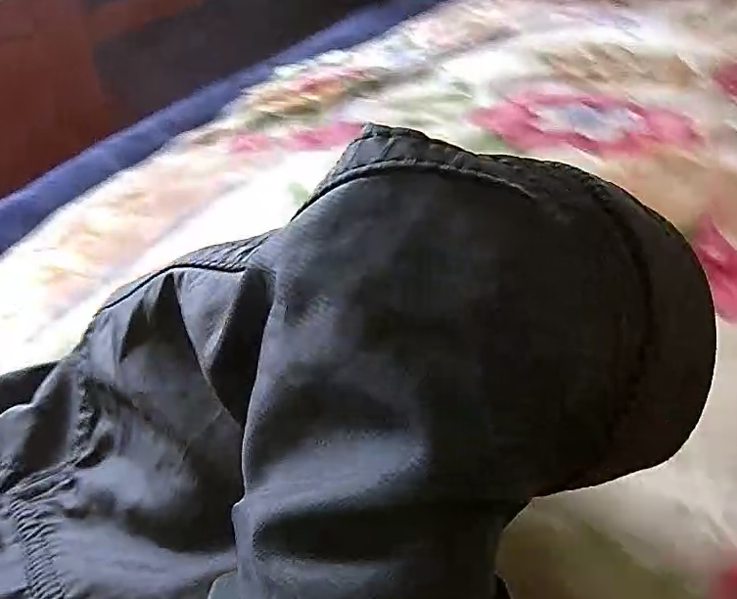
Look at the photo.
Input: How far is the point at (630, 444) located from the jacket at (362, 408)? Give it in centimetres. Answer in a sentence.
Output: It's about 5.0 centimeters.
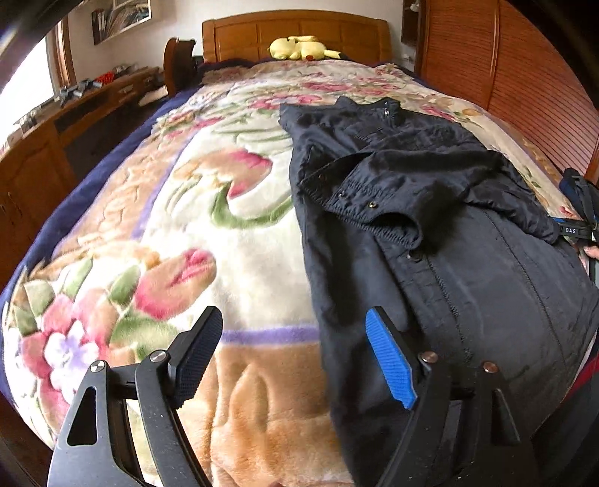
Input: How far is the point at (240, 127) located from the point at (154, 100)? Give it in centimetres. Answer in a sentence.
Output: It's about 112.6 centimeters.
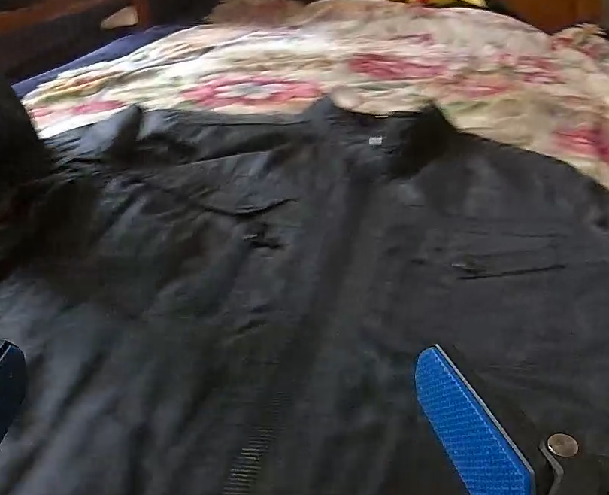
Input: How far is the floral bedspread at (487, 68) located from the large black jacket at (301, 302)? Give it in centimetres. Answer in a sentence.
Output: It's about 87.8 centimeters.
